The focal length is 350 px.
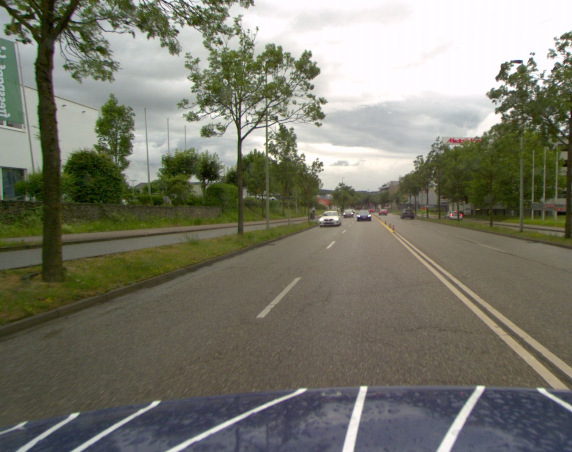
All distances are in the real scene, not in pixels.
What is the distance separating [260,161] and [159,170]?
14439 mm

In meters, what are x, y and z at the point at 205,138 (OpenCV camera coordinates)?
(-3.44, -3.95, 16.76)

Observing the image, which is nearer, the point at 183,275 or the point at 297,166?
the point at 183,275

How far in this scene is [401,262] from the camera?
10253 mm

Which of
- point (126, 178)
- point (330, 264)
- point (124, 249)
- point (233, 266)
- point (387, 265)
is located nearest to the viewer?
point (387, 265)

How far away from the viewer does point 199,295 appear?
7.88m

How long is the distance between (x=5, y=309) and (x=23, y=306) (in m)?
0.20

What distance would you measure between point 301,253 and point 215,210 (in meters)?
22.5

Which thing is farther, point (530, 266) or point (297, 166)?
point (297, 166)

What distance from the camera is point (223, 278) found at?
9540 mm

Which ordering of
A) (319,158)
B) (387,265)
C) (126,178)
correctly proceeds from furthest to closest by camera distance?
(319,158)
(126,178)
(387,265)

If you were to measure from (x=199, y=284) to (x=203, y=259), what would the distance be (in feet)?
9.83

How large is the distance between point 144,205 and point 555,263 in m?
26.3

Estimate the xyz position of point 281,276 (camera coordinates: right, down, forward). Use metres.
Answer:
(-0.03, 1.31, 9.39)

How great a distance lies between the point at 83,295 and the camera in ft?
24.3

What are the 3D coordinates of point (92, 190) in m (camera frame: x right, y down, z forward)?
(-10.29, -2.01, 22.14)

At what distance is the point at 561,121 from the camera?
1347 cm

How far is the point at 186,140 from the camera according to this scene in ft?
124

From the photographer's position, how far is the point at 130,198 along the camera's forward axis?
2687 centimetres

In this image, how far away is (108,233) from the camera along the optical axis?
1978 cm

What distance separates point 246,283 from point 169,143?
29.5 metres

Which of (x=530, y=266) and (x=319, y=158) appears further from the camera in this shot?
(x=319, y=158)

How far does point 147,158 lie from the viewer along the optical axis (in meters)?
32.0
